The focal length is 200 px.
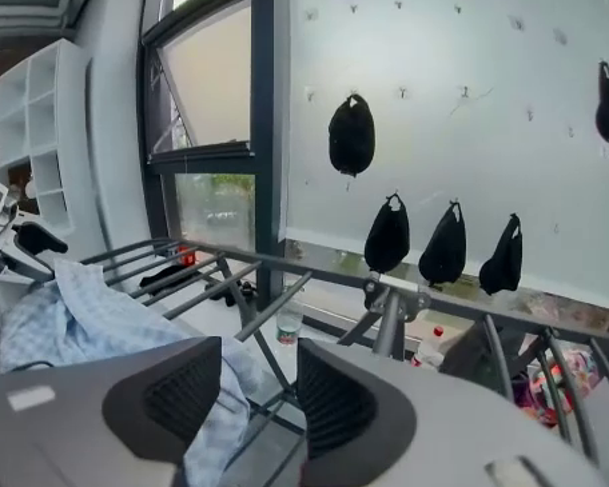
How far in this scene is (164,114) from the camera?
93.7cm

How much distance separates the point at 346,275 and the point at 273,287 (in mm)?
589

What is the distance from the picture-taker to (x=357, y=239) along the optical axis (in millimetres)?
728

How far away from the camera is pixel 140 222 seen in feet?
3.399

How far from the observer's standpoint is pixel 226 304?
3.017 feet

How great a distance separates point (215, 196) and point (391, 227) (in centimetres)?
82.9

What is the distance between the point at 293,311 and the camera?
0.640 metres

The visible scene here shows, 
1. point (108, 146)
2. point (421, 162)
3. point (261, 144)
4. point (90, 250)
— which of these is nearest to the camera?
point (421, 162)

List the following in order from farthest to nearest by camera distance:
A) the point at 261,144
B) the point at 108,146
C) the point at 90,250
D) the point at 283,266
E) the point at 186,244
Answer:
the point at 90,250 → the point at 108,146 → the point at 261,144 → the point at 186,244 → the point at 283,266

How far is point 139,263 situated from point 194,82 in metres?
1.178

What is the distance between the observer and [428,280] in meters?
0.662

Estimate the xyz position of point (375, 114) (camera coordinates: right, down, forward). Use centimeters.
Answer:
(23.6, -39.6, 56.9)

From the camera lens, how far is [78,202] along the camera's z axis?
71.1cm

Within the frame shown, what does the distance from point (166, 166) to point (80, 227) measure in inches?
26.33

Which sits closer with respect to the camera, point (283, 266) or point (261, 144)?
point (283, 266)

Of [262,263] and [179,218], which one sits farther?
[179,218]

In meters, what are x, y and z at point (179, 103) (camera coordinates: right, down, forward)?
(-0.698, -0.843, 0.898)

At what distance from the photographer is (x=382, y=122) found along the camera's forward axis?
0.571m

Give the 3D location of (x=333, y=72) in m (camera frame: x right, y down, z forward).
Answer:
(0.119, -0.559, 0.560)

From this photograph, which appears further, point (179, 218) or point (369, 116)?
point (179, 218)

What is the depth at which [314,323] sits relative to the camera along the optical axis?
2.785ft

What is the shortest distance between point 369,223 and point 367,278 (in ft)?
1.426

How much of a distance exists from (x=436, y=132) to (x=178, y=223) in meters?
1.480
